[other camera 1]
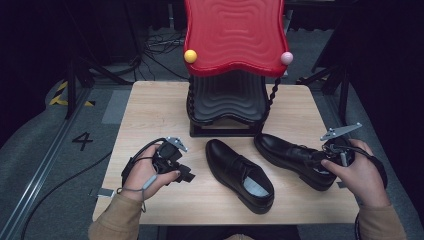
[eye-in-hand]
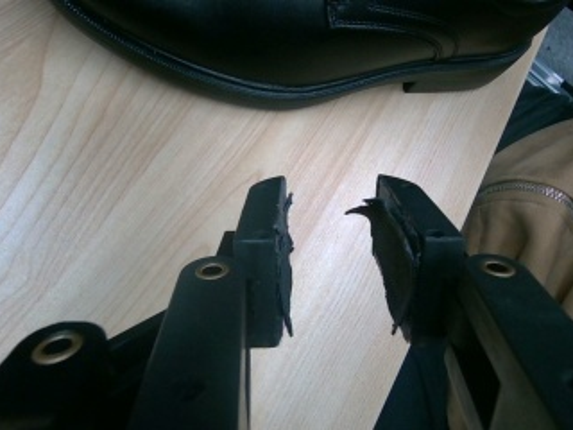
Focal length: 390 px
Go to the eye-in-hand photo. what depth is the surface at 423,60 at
Estimated at 8.6 inches.

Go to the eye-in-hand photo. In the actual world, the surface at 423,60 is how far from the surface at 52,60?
About 7.7 inches apart.

